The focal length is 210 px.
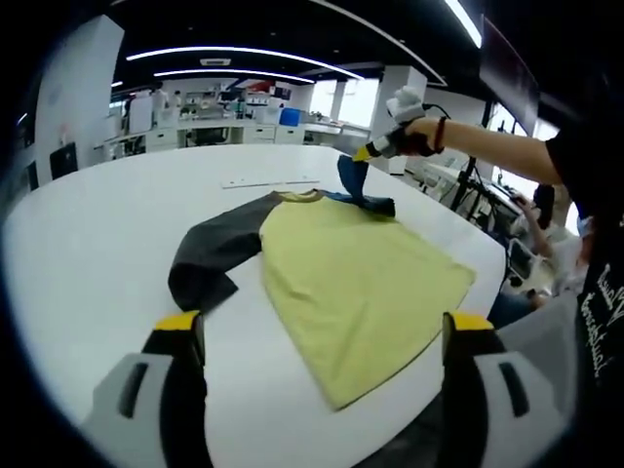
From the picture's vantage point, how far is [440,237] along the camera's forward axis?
46.8 cm

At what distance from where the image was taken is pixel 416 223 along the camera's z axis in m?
0.508

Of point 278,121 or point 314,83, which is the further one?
point 314,83

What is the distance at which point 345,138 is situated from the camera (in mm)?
2709

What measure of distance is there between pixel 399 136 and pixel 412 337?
0.334 metres

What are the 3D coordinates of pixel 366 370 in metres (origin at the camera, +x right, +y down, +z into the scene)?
(0.047, 0.147, 0.174)

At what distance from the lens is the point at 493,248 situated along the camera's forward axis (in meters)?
0.486

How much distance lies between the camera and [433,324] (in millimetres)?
234

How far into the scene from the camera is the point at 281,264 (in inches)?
11.36

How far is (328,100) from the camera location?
5.959 meters

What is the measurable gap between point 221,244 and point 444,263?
1.362 feet

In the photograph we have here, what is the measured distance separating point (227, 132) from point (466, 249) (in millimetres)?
3381

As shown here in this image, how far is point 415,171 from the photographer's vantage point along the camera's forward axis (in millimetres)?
4729

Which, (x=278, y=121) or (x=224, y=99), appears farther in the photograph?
(x=224, y=99)

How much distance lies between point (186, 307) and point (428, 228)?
0.546 meters

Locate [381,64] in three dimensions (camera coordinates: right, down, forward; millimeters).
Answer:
(1494, -4070, 3709)

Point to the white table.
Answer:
(88, 243)
